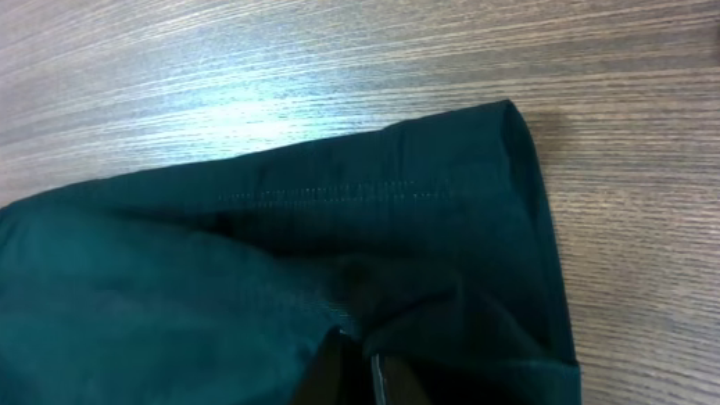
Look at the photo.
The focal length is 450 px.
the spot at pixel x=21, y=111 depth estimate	388 millimetres
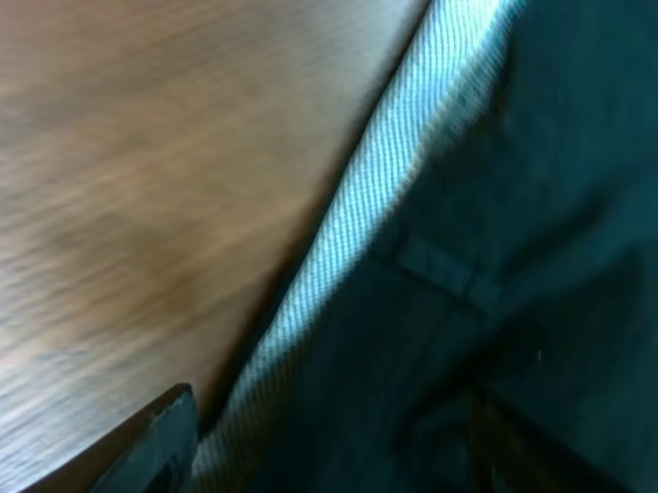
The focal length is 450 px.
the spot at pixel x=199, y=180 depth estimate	106 millimetres
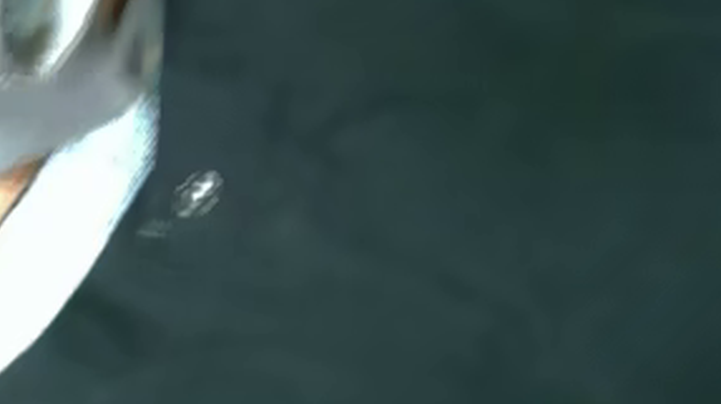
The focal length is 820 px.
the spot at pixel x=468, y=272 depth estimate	358 millimetres
